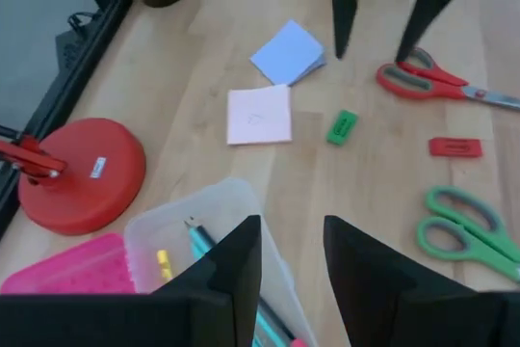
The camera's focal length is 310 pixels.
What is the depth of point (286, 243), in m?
0.32
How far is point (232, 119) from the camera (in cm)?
37.9
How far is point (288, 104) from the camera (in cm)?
37.6
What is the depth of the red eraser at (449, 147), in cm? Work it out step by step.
Physical size ≈ 5.2 cm
Opposite edges: (429, 147), (481, 147)
Size in the image = 481 − 429 = 52 px
Depth = focal length × physical size / size in the image = 310 × 5.2 / 52 = 31.0 cm
